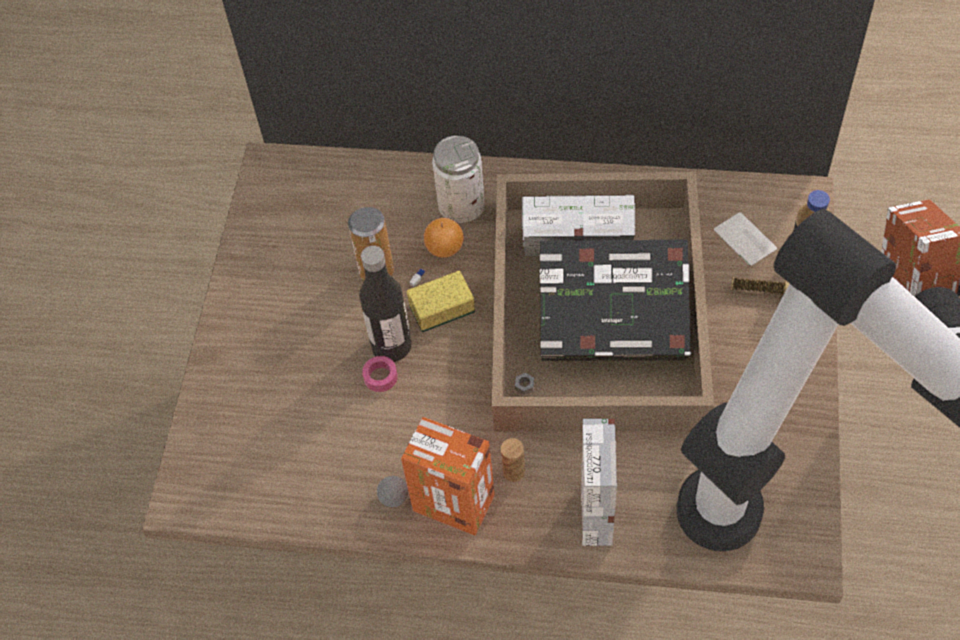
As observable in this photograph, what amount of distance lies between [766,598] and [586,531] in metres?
0.911

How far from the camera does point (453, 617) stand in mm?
2539

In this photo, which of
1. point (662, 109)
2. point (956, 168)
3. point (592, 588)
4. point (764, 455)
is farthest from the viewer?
point (956, 168)

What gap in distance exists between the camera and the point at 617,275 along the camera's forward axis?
6.194 ft

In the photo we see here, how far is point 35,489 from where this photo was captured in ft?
8.960

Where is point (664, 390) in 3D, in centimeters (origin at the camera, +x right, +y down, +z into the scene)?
(26.2, 10.0, 190.4)

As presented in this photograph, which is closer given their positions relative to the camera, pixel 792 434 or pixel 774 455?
pixel 774 455

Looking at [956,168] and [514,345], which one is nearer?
[514,345]

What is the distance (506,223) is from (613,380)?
11.72 inches

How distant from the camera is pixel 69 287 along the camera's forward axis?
299.5 centimetres

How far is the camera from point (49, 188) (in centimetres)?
315.0

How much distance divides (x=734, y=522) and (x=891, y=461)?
1.028m

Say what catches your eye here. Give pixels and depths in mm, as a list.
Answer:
- box [576, 219]: 1944 mm

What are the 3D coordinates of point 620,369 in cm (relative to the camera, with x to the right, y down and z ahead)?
(20.2, 7.1, 192.6)

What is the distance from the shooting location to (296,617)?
255.6cm

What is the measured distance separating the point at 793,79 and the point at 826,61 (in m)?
0.060

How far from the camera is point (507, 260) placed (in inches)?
80.24

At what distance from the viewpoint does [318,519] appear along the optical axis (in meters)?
1.830
